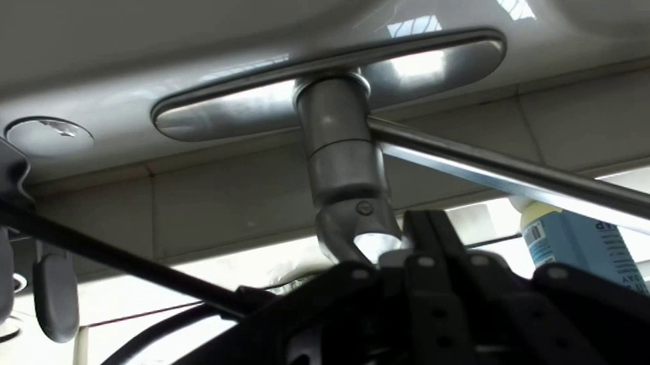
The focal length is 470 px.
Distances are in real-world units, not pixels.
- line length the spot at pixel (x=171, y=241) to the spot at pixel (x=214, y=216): 1.5 inches
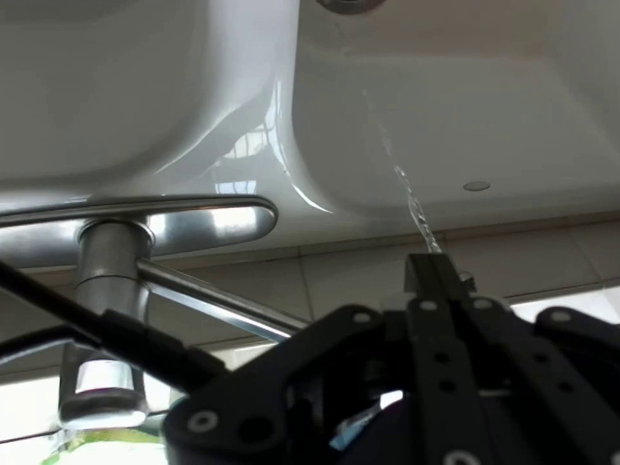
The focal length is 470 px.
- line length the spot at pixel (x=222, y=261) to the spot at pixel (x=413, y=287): 12.1 inches
